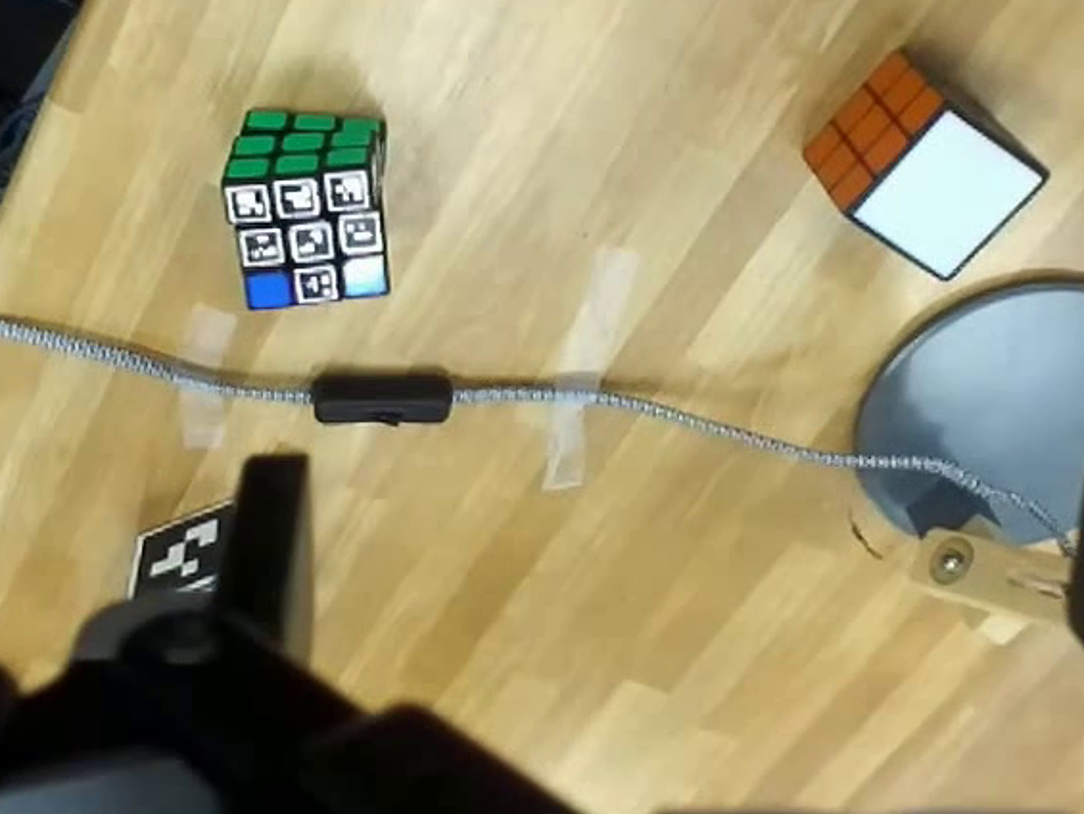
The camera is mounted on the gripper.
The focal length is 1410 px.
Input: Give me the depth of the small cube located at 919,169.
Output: Measured from the camera, the small cube located at 919,169 is 52.0 cm away.
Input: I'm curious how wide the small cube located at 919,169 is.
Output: The true width of the small cube located at 919,169 is 7.5 cm.
